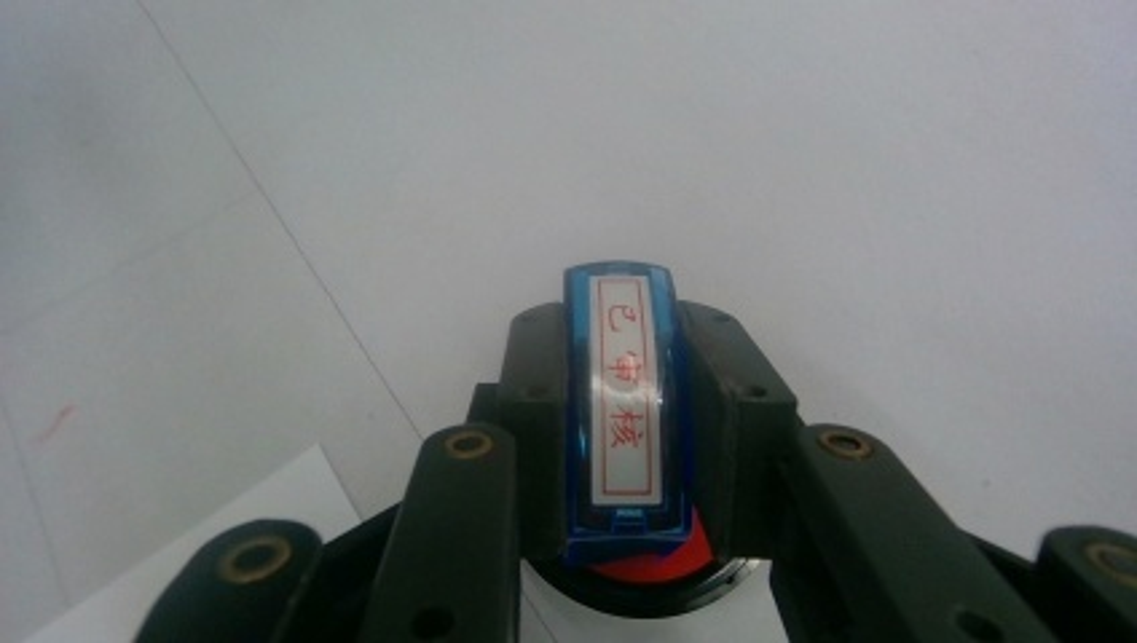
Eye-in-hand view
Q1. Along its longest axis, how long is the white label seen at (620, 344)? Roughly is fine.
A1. 0.03 metres

